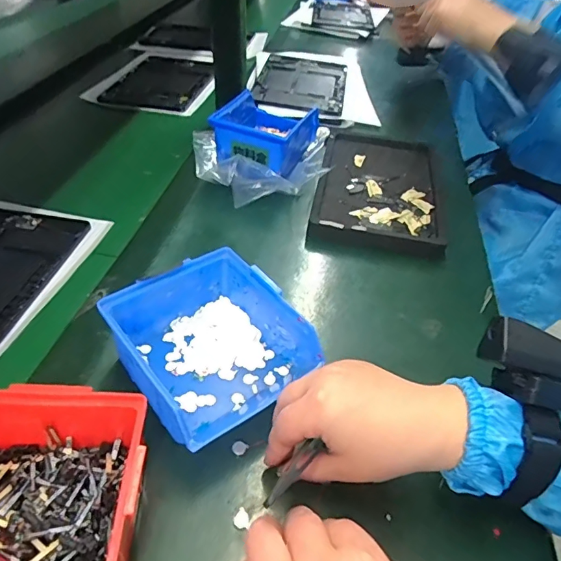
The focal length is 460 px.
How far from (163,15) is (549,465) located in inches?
46.86

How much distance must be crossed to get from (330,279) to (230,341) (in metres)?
0.137

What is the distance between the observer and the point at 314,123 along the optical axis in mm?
649

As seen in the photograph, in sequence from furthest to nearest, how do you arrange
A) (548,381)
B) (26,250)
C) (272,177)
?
(272,177)
(26,250)
(548,381)

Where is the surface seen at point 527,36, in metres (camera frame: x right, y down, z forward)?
(0.243, -0.240, 0.452)

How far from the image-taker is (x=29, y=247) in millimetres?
484

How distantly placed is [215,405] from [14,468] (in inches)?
5.43

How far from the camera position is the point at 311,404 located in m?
0.272

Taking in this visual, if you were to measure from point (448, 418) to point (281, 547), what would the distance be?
0.390 feet

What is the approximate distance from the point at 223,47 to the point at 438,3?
300 millimetres

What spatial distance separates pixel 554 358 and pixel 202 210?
0.397m

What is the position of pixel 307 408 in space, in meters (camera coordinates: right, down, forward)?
(0.016, 0.076, 0.273)

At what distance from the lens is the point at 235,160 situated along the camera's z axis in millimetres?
537

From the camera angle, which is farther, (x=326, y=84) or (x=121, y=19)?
(x=121, y=19)

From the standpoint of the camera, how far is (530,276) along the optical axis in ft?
2.371

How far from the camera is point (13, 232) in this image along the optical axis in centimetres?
50.2

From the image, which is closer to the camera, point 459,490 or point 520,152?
point 459,490

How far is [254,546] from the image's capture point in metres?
0.235

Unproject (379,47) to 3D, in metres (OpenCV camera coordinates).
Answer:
(0.239, -0.563, 1.111)

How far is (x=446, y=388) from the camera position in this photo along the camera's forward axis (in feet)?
0.968

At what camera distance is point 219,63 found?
0.689 metres

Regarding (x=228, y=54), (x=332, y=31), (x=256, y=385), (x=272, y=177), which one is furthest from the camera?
(x=332, y=31)

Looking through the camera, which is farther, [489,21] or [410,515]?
[489,21]
